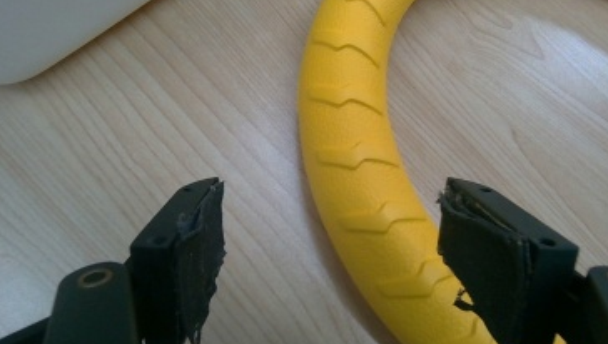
[request] Depth-wise, which is further back, the point at <39, 20> or the spot at pixel <139, 10>?
[reply] The spot at pixel <139, 10>
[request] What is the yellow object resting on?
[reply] a light wood-grain surface
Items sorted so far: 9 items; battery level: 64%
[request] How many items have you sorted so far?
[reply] I have sorted 9 items so far.
[request] depth from camera for the spot at pixel <212, 94>
I need it in mm.
[reply] 189 mm
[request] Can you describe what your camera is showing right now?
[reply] A thick yellow object with raised ridges lies on a light wood-grain surface between my dark gripper fingers, with part of something white in the top left corner.
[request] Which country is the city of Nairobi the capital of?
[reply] Kenya
[request] Now find how far the point at <39, 20> is from the spot at pixel <246, 207>. I need it in mm.
[reply] 125 mm
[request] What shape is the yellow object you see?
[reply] It is a thick, rounded tube that bends in a curve.
[request] In three-dimensional space, how far apart are the spot at pixel <114, 39> and the spot at pixel <328, 212>? I need it in mm.
[reply] 152 mm
